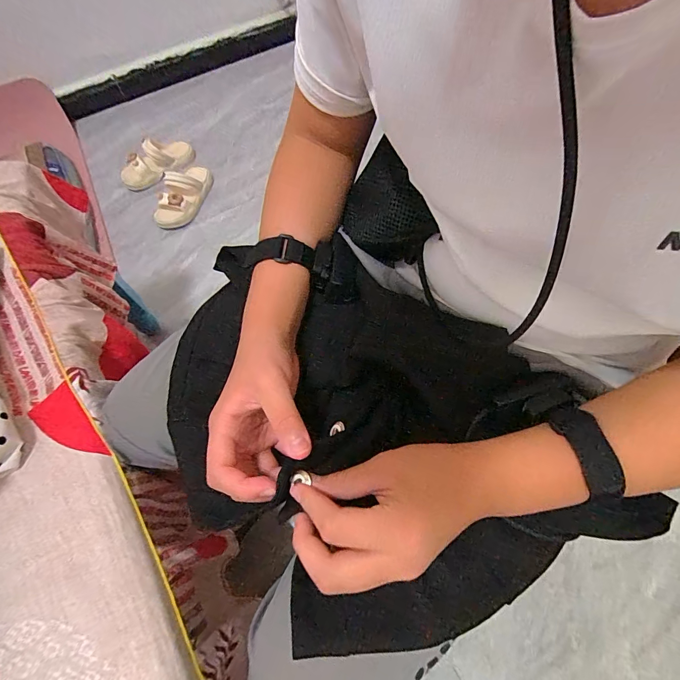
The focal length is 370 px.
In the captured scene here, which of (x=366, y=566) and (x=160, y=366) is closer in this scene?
(x=366, y=566)

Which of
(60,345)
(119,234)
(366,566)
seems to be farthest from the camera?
(119,234)

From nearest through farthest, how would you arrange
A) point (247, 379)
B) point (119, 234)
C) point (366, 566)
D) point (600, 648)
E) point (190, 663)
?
1. point (366, 566)
2. point (247, 379)
3. point (190, 663)
4. point (600, 648)
5. point (119, 234)

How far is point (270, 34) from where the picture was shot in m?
1.47

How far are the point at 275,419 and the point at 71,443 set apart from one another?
276mm

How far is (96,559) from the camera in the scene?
0.34 m

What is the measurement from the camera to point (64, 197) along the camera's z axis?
0.65 meters

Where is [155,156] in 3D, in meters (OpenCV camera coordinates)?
(-0.599, -0.595, 1.209)

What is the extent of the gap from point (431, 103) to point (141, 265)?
1062 millimetres

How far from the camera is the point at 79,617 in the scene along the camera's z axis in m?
0.32

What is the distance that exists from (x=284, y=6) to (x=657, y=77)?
1.81 metres

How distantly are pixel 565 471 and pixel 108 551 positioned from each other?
397mm

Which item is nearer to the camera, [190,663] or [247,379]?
[247,379]

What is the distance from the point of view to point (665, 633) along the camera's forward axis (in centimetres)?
68.8

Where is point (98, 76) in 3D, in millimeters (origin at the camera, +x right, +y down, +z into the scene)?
(-855, -933, 1315)

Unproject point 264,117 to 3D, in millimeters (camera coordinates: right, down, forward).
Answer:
(-275, -813, 1362)

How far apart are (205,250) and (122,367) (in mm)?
687

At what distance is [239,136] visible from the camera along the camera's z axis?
1328 millimetres

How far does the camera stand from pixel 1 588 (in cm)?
32.9

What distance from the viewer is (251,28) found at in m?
1.44

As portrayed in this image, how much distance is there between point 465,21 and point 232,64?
5.251 feet

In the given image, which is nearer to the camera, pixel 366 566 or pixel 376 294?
pixel 366 566

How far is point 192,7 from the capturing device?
137.7cm
